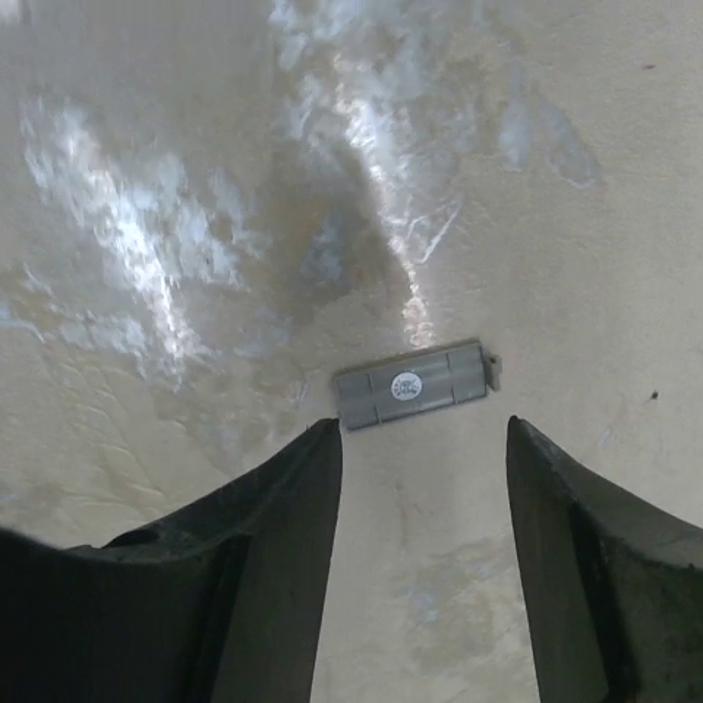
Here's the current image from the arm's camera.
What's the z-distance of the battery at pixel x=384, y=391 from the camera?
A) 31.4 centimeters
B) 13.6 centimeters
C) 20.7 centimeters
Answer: C) 20.7 centimeters
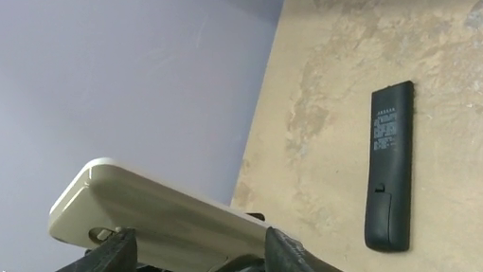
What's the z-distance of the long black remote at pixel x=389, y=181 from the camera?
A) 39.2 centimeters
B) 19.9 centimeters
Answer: A) 39.2 centimeters
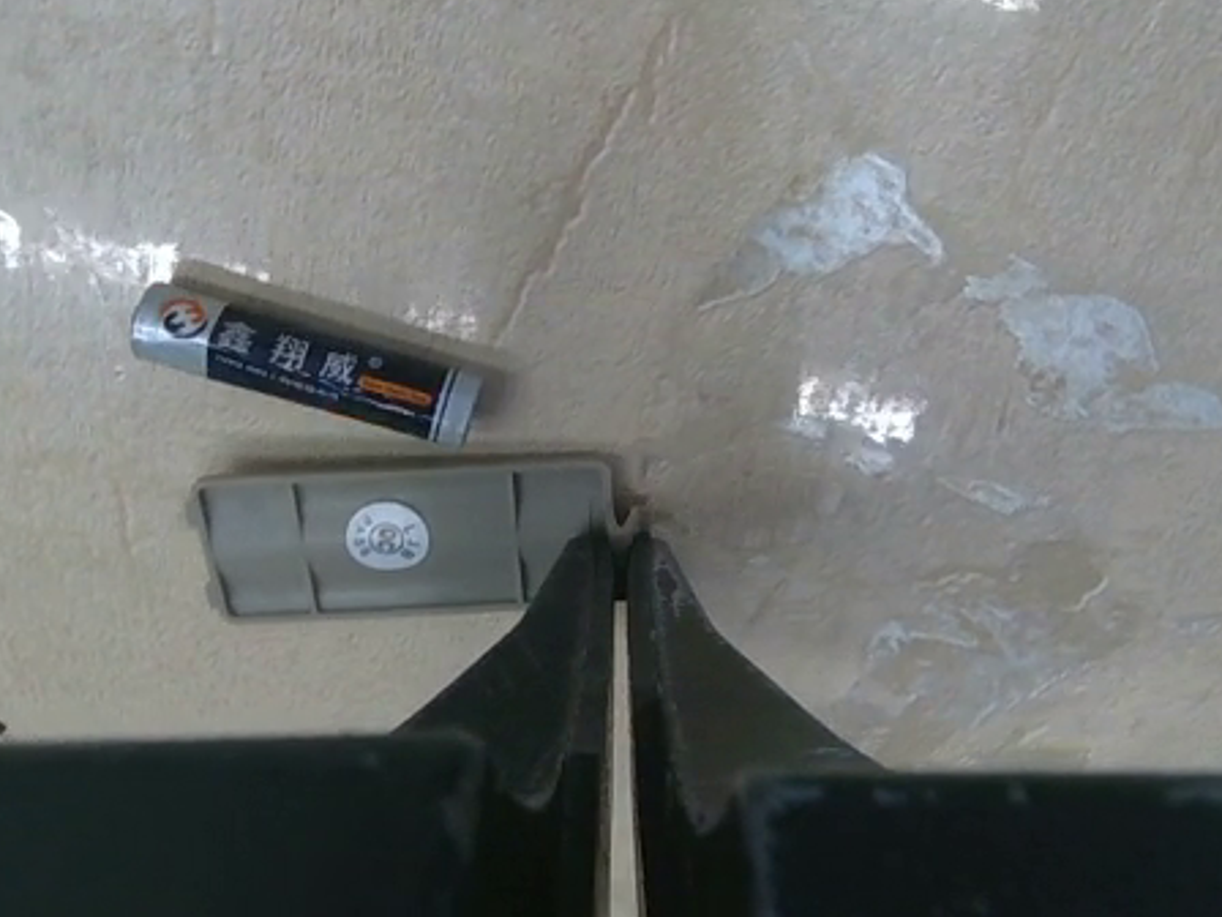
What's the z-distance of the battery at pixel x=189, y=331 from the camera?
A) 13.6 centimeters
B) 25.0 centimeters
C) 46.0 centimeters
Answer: A) 13.6 centimeters
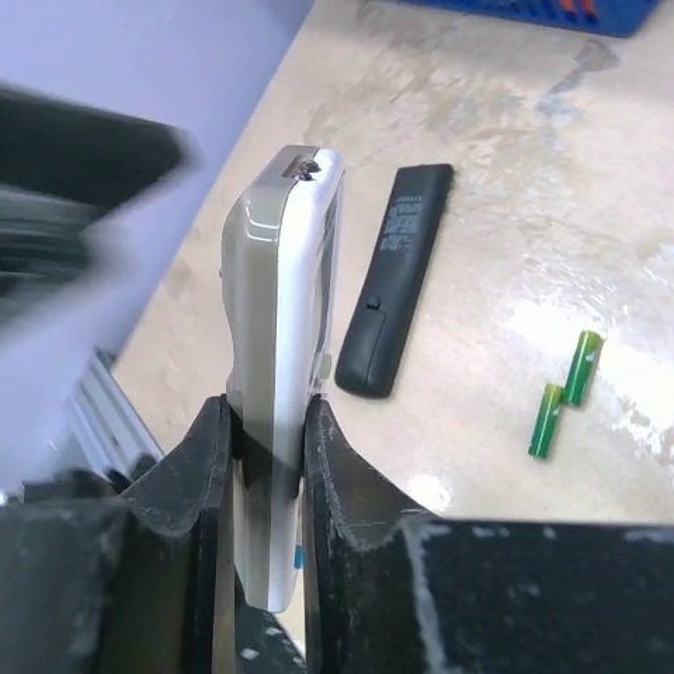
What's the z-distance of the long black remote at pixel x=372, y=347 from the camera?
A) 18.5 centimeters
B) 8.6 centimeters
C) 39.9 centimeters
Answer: C) 39.9 centimeters
